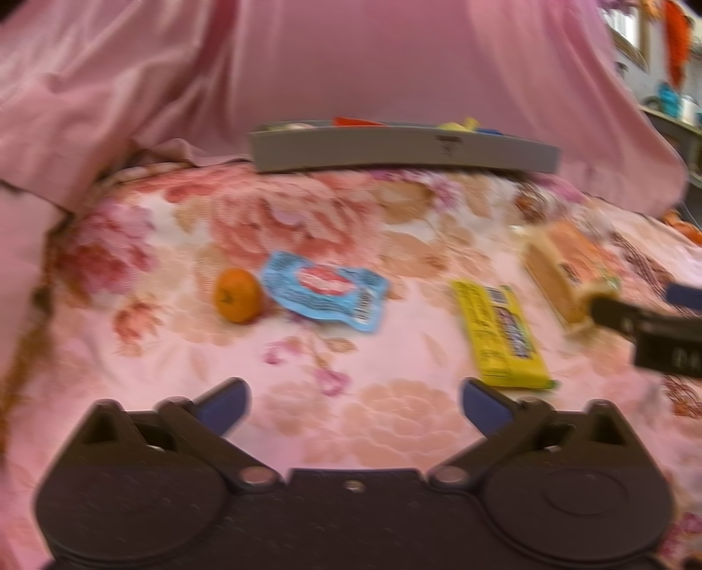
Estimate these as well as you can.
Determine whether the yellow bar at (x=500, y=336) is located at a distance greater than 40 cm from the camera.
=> no
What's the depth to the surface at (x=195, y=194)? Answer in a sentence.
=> I'd estimate 24.0 cm.
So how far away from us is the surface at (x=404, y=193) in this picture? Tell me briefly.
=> 28.2 cm or so.
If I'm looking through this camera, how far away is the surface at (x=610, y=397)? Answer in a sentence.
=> I'd say 15.9 cm.
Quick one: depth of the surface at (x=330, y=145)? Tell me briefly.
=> Approximately 26.1 cm.
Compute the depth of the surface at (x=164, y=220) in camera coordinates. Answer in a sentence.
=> The surface at (x=164, y=220) sits about 23.0 cm away.
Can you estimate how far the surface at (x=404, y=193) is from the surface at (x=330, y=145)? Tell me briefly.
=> ~7.9 cm
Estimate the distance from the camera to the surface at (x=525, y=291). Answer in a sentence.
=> It's 26.7 cm away.
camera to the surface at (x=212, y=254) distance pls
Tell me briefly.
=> Close to 23.9 cm.
